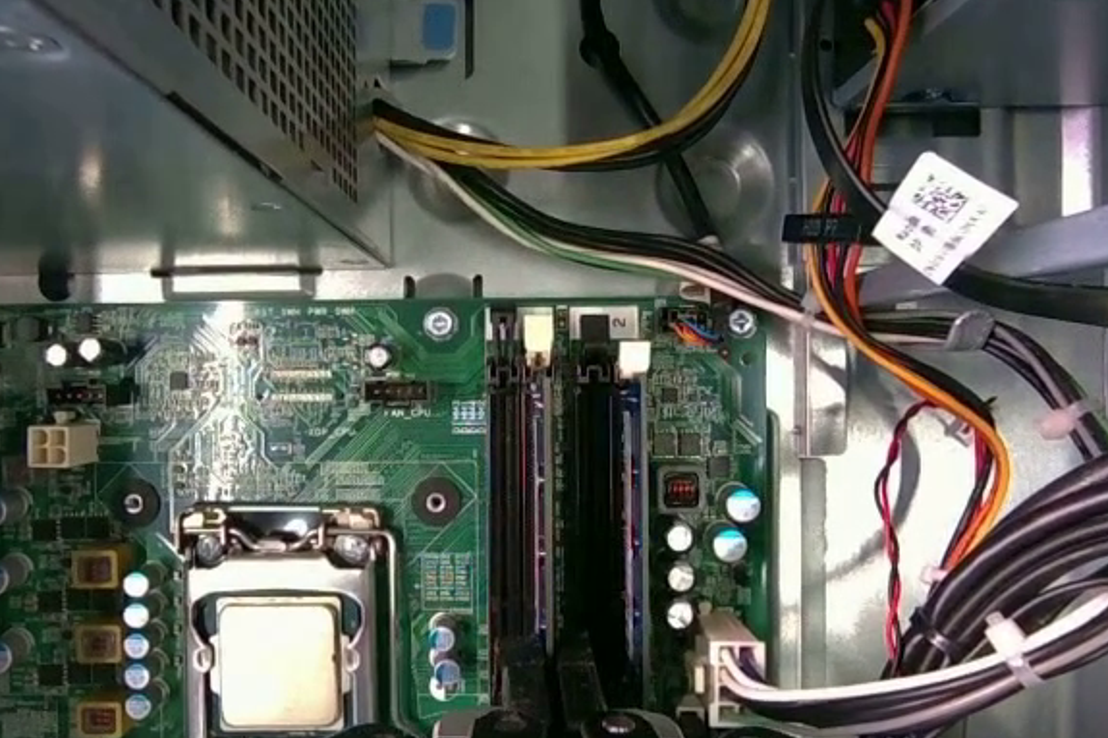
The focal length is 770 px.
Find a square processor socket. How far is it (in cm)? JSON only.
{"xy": [275, 679], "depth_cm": 18.1}
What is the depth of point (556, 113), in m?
0.195
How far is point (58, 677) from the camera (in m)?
0.188
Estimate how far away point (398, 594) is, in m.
0.185
